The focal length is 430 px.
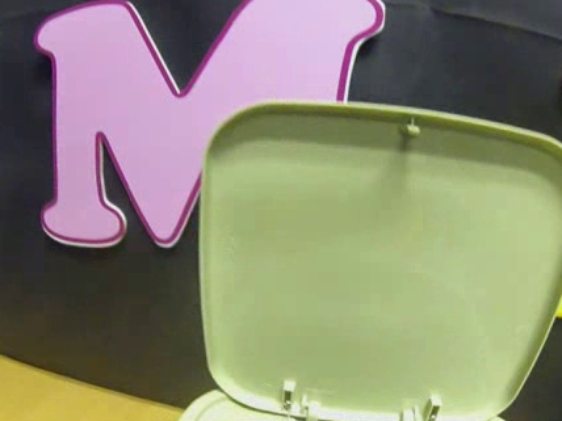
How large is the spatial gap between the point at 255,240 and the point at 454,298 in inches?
4.08

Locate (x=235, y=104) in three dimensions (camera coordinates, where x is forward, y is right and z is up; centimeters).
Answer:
(36.0, -4.0, 10.7)

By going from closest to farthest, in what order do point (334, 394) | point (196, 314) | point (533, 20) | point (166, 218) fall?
point (334, 394), point (533, 20), point (166, 218), point (196, 314)

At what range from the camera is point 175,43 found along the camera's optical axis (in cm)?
35.4

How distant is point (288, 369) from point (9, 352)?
681 mm

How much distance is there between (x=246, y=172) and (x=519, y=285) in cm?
14.7

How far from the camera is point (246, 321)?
212 mm

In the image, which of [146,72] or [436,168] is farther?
[146,72]

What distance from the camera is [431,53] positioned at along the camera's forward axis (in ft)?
1.039

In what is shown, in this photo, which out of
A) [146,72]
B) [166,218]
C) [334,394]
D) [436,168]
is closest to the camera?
[436,168]

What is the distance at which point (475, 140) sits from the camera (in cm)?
17.2

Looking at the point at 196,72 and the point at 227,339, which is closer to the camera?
the point at 227,339

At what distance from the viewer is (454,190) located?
17.9 cm

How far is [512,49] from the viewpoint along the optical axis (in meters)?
0.299

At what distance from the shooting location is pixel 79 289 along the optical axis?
0.478 metres

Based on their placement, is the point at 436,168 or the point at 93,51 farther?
the point at 93,51

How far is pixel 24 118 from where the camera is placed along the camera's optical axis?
0.405m

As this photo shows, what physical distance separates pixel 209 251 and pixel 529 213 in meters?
0.158

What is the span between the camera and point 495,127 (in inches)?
6.48

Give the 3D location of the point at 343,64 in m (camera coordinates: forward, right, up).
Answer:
(0.334, 0.050, 0.141)

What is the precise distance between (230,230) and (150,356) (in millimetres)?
398

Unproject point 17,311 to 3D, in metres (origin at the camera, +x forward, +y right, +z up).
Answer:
(0.539, -0.408, -0.157)

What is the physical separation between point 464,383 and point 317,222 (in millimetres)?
131
